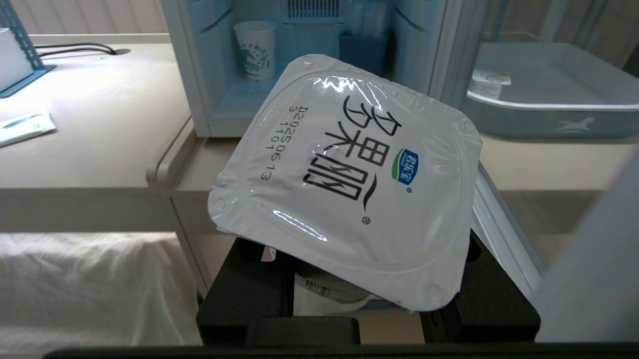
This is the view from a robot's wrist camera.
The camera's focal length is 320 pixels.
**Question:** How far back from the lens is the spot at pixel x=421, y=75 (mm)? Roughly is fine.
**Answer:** approximately 454 mm

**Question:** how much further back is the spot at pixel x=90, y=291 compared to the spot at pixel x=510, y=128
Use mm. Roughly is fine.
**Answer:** approximately 223 mm

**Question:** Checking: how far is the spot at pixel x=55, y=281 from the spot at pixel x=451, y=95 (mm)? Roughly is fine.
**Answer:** approximately 937 mm

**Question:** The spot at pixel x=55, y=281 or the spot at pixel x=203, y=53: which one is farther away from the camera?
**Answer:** the spot at pixel x=55, y=281

